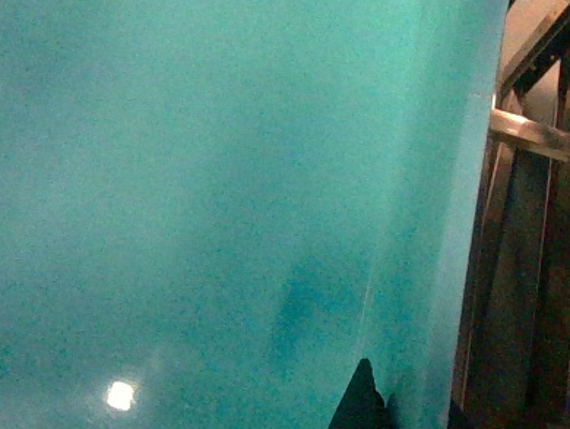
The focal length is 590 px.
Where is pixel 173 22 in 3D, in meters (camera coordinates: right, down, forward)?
(-0.038, -0.066, 0.210)

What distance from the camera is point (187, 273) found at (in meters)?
0.182

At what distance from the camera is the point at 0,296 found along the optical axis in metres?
0.185

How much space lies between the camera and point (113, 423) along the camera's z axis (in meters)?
0.168

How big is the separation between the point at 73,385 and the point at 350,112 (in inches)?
4.65

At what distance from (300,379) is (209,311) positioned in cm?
3.4

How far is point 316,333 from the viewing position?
171 millimetres

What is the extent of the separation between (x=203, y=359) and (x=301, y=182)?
0.062 metres

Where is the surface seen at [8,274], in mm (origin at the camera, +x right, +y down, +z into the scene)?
(-84, 19, 187)

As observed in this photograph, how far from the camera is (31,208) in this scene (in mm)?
193

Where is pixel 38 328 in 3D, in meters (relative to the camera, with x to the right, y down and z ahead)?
(-0.073, 0.034, 0.181)

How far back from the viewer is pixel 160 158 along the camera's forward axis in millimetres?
195

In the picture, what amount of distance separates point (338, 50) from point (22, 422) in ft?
0.489

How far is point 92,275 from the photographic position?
18.4 cm

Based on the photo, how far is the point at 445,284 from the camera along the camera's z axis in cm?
7.9

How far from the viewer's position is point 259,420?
164 mm

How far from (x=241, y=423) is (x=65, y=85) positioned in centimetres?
12.5

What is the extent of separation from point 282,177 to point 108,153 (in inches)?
2.25
